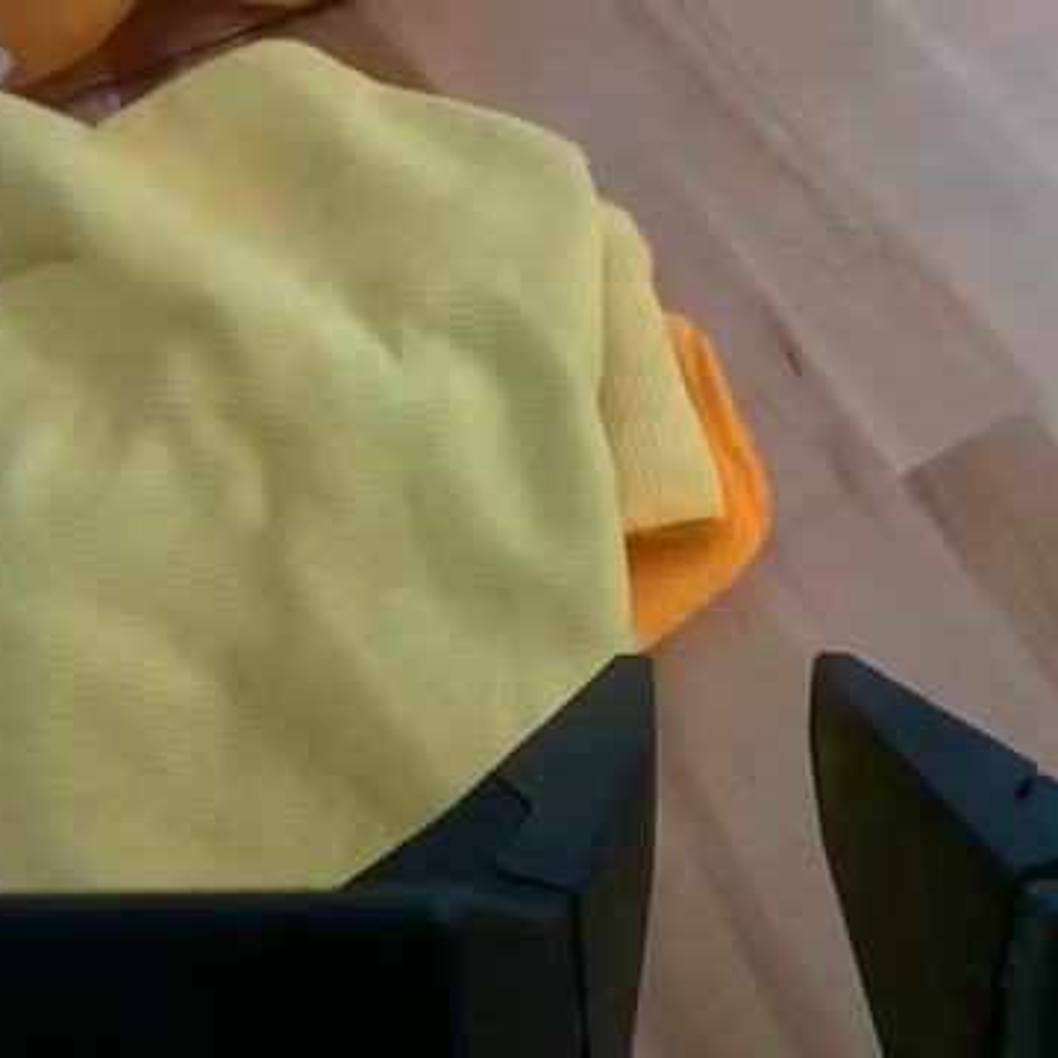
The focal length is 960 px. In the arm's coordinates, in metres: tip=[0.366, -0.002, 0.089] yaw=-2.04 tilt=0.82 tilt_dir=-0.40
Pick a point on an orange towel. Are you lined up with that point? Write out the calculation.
Orange towel: pixel (686, 559)
Spot straight below the gripper: (745, 832)
Gap right in the image: about -0.011 m
Gap up in the image: about 0.053 m
Image right, in the arm's axes = (cos(yaw), sin(yaw)) = (cos(-2.04), sin(-2.04)) = (-0.452, -0.892)
Image up, in the arm's axes = (-sin(yaw), cos(yaw)) = (0.892, -0.452)
Move = gap right * image right + gap up * image up = -0.011 * (-0.452, -0.892) + 0.053 * (0.892, -0.452) = (0.052, -0.014) m
Target = tip + move = (0.366, -0.002) + (0.052, -0.014) = (0.418, -0.016) m
Length of the move = sqrt(0.052^2 + (-0.014)^2) = 0.054 m
Lined up (within 0.02 m)? 0.054 >= 0.02, so no
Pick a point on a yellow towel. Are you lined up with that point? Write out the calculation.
Yellow towel: pixel (216, 459)
Spot straight below the gripper: (745, 832)
Gap right in the image: about -0.096 m
Gap up in the image: about 0.058 m
Image right, in the arm's axes = (cos(yaw), sin(yaw)) = (cos(-2.04), sin(-2.04)) = (-0.452, -0.892)
Image up, in the arm's axes = (-sin(yaw), cos(yaw)) = (0.892, -0.452)
Move = gap right * image right + gap up * image up = -0.096 * (-0.452, -0.892) + 0.058 * (0.892, -0.452) = (0.095, 0.059) m
Target = tip + move = (0.366, -0.002) + (0.095, 0.059) = (0.461, 0.057) m
Length of the move = sqrt(0.095^2 + 0.059^2) = 0.112 m
Lined up (within 0.02 m)? 0.112 >= 0.02, so no
